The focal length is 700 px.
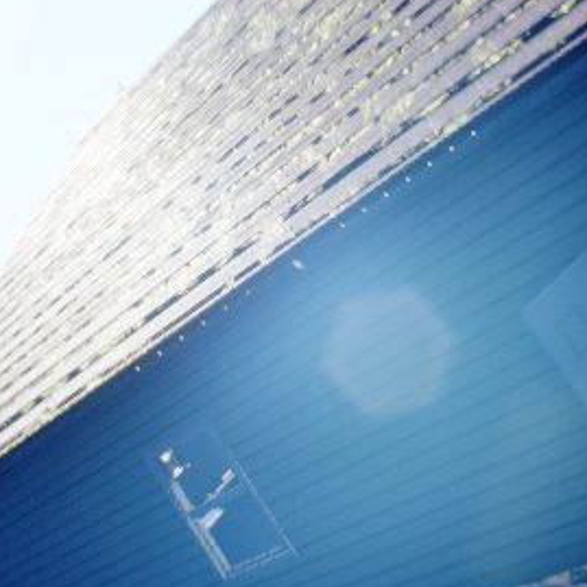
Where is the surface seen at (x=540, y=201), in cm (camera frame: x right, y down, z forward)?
(183, -71, 539)

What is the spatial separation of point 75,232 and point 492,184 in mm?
6891

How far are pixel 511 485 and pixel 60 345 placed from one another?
17.6ft

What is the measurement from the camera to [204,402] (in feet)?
23.3

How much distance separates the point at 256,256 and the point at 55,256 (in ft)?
17.5

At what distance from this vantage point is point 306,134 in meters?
6.80

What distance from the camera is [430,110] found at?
556 cm

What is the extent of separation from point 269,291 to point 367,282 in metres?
0.85

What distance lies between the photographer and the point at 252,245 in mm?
6452

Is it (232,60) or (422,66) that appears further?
(232,60)

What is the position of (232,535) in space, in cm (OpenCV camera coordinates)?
(-120, 447, 1334)

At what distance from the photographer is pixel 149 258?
26.0ft

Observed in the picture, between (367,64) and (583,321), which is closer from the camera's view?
(583,321)

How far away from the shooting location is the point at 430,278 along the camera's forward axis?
587 cm

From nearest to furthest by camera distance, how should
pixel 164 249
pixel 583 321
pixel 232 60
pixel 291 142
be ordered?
pixel 583 321 → pixel 291 142 → pixel 164 249 → pixel 232 60

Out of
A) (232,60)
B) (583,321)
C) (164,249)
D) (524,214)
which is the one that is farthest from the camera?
(232,60)

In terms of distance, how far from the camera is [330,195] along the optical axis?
235 inches

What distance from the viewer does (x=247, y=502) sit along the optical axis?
15.0m

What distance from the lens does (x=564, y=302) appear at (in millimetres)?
4835

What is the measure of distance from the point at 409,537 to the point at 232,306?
8.72ft

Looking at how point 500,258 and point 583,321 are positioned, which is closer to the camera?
point 583,321

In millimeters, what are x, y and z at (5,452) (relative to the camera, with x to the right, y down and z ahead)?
(-3414, 1848, 8116)

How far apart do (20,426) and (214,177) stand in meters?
3.71
